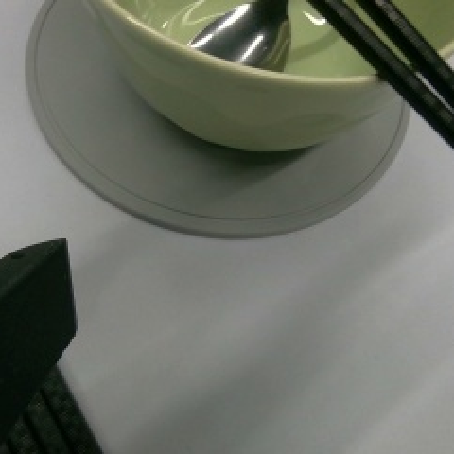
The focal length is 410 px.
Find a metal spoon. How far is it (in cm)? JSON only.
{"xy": [244, 36], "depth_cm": 13.7}
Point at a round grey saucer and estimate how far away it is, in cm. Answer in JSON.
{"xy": [209, 190], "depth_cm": 15.1}
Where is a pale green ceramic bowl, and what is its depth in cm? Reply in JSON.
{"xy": [250, 108], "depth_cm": 10.4}
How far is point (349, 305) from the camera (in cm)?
14.5
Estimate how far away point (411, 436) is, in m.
0.132
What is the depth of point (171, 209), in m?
0.147
